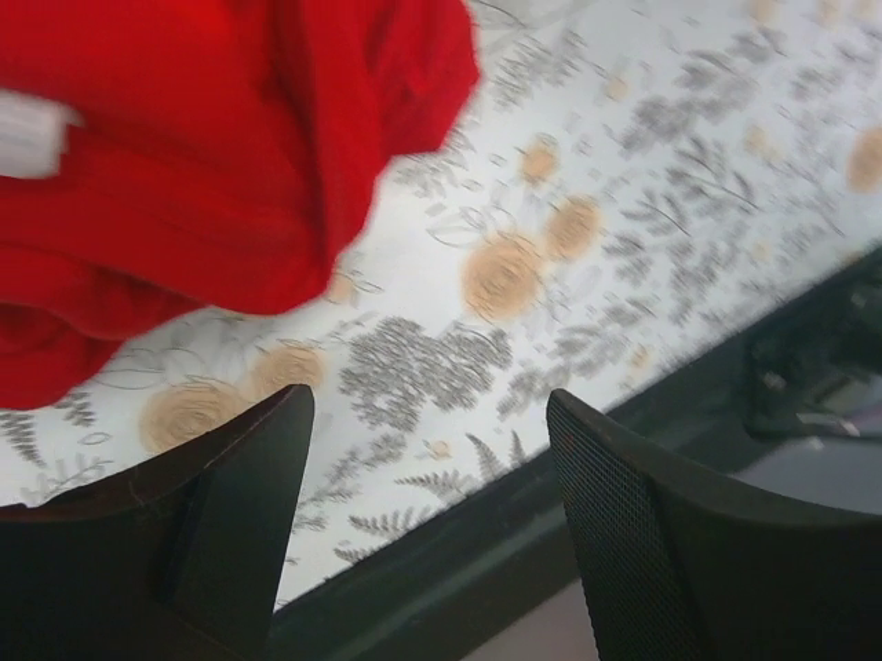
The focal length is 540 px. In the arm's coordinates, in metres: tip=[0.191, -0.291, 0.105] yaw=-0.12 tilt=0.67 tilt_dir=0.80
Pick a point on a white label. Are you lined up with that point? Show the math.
White label: at (32, 123)
Where the gripper would land if it went straight down: (335, 309)
Error right in the picture ≈ -0.075 m
Error up in the picture ≈ 0.072 m
Picture right, in the arm's axes = (cos(yaw), sin(yaw)) = (cos(-0.12), sin(-0.12)) = (0.993, -0.120)
Picture up, in the arm's axes = (-sin(yaw), cos(yaw)) = (0.120, 0.993)
Move = error right · picture right + error up · picture up = -0.075 · (0.993, -0.120) + 0.072 · (0.120, 0.993) = (-0.066, 0.080) m
Goal = tip + move = (0.191, -0.291) + (-0.066, 0.080) = (0.125, -0.211) m
Distance to move = √((-0.066)² + 0.080²) = 0.104 m
Lined up (within 0.02 m)? 0.104 ≥ 0.02, so no
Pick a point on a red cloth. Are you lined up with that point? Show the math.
Red cloth: at (245, 120)
Where the gripper would land if it went straight down: (335, 309)
Error right in the picture ≈ -0.039 m
Error up in the picture ≈ 0.072 m
Picture right, in the arm's axes = (cos(yaw), sin(yaw)) = (cos(-0.12), sin(-0.12)) = (0.993, -0.120)
Picture up, in the arm's axes = (-sin(yaw), cos(yaw)) = (0.120, 0.993)
Move = error right · picture right + error up · picture up = -0.039 · (0.993, -0.120) + 0.072 · (0.120, 0.993) = (-0.030, 0.076) m
Goal = tip + move = (0.191, -0.291) + (-0.030, 0.076) = (0.161, -0.215) m
Distance to move = √((-0.030)² + 0.076²) = 0.082 m
Lined up (within 0.02 m)? 0.082 ≥ 0.02, so no
